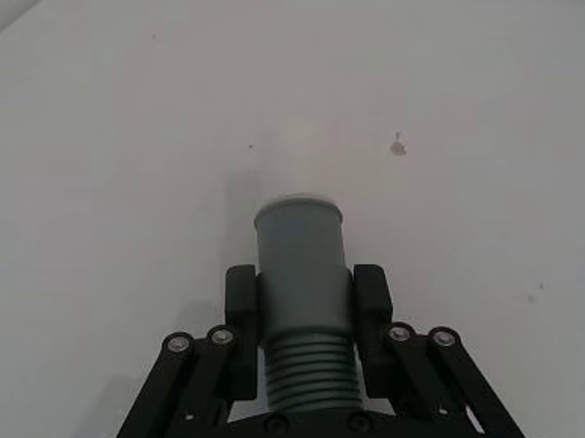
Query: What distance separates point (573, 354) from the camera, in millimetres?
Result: roughly 162mm
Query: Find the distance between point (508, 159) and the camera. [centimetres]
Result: roughly 19.6cm
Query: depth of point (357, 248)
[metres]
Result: roughly 0.177m
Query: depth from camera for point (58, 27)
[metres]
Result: roughly 0.224m
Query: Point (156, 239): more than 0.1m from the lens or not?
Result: yep
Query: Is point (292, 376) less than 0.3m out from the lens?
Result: yep
